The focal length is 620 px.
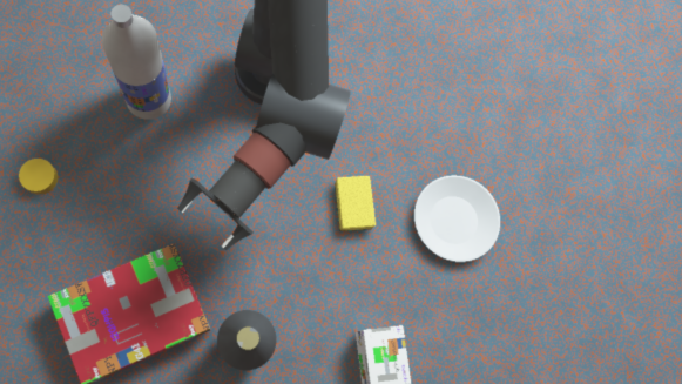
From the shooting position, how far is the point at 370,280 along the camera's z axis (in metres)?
1.195

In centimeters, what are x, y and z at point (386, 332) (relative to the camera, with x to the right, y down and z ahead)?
(8.1, 25.0, 109.8)

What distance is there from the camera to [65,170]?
1.149 metres

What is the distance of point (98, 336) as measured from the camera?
1.023 metres

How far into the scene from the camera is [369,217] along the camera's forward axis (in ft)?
3.915

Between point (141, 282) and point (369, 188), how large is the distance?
1.507ft

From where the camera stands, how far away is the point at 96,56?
121.9 cm

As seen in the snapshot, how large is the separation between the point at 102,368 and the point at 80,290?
13.9 cm

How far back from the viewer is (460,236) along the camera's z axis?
124.4 cm

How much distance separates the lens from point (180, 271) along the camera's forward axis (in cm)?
107.6

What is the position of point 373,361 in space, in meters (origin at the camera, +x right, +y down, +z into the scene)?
(0.057, 0.296, 1.081)

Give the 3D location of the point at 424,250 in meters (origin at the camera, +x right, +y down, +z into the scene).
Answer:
(0.162, 0.116, 1.228)

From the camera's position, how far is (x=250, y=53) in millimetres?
1122

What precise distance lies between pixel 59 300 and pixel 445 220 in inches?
28.90

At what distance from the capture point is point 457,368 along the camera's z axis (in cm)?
117.9
